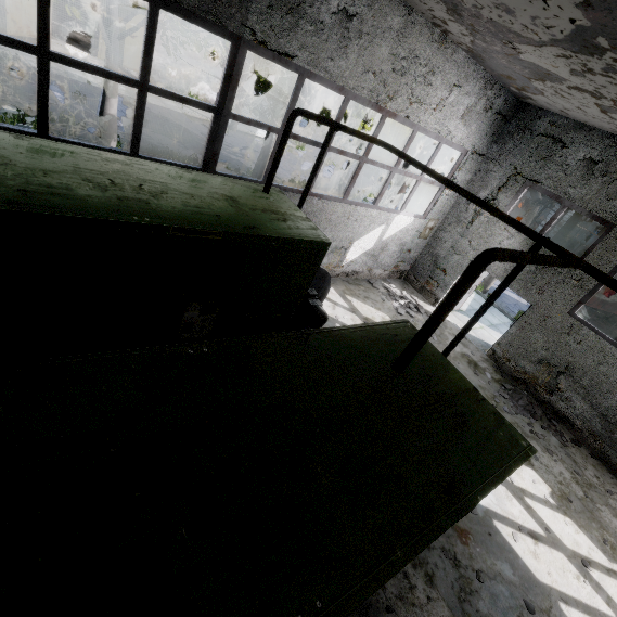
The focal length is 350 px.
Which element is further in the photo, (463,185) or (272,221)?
(463,185)

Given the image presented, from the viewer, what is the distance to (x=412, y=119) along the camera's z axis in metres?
8.79

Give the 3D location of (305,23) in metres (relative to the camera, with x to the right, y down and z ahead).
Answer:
(-0.06, -5.16, 6.04)

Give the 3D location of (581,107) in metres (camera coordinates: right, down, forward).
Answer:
(6.42, -4.74, 7.97)

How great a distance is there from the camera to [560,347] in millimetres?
10141

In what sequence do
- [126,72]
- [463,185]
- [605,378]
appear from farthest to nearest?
[126,72]
[463,185]
[605,378]

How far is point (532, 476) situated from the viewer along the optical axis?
8.01 m

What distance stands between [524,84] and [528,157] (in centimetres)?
261

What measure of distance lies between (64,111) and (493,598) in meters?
18.2

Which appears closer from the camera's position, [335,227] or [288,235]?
[288,235]

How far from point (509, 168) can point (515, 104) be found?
6.16 feet

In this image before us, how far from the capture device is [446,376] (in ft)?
13.3

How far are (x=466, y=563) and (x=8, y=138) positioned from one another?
29.4 feet

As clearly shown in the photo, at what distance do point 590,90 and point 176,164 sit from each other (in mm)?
8115

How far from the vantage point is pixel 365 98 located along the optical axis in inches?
302

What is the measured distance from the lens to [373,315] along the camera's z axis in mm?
10802

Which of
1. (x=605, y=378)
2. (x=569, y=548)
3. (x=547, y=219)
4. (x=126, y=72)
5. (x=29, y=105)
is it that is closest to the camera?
(x=569, y=548)

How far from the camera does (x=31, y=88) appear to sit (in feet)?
46.8

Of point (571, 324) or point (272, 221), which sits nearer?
point (272, 221)

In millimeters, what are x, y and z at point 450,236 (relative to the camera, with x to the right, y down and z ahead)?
(5137, -2640, 12471)

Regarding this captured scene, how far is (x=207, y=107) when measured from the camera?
6217mm

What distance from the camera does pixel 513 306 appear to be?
17.5 m

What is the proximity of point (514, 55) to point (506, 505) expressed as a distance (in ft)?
29.2
